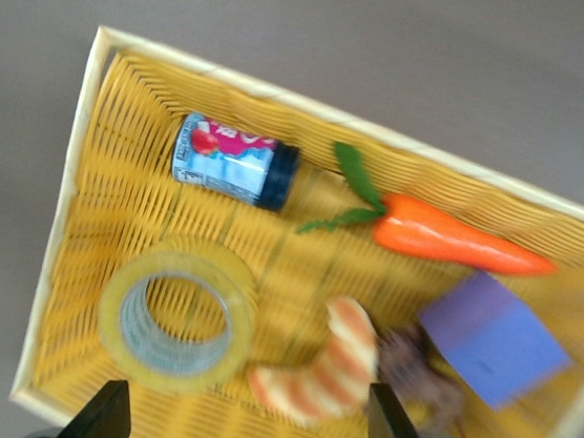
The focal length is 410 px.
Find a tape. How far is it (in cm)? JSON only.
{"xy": [164, 362], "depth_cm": 31.5}
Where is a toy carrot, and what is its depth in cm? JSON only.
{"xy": [414, 229], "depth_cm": 27.7}
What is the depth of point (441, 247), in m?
0.284
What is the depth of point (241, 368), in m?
0.349
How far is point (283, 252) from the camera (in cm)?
32.4
